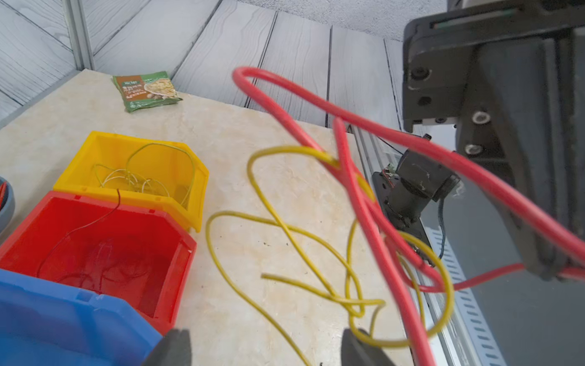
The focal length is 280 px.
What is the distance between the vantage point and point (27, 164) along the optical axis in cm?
39.5

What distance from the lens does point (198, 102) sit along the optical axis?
651mm

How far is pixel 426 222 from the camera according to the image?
1.853ft

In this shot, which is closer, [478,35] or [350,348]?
[350,348]

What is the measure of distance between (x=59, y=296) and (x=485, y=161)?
11.52 inches

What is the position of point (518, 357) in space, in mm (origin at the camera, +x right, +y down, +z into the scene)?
(302, 221, 429)

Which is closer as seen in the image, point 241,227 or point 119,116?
point 241,227

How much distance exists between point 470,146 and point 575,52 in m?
0.048

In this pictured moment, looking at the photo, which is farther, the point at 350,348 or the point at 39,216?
the point at 39,216

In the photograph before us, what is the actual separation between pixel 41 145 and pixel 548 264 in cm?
61.0

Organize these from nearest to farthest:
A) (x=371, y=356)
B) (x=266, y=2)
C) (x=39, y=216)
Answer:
(x=371, y=356), (x=39, y=216), (x=266, y=2)

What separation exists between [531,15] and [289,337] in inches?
13.53

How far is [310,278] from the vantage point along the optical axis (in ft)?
1.357

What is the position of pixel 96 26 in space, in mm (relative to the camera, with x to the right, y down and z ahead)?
(-470, -352, 614)

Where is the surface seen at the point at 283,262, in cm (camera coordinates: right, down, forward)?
(-1.6, 10.9, 41.9)

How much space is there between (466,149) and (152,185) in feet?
1.390

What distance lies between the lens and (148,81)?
0.630 m

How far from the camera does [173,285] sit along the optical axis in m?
0.306

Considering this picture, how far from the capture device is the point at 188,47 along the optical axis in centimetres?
65.9

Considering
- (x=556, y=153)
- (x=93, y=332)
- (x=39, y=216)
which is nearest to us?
(x=556, y=153)

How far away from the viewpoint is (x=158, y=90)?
0.619m

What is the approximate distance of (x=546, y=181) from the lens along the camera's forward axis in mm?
108

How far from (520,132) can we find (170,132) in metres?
0.550
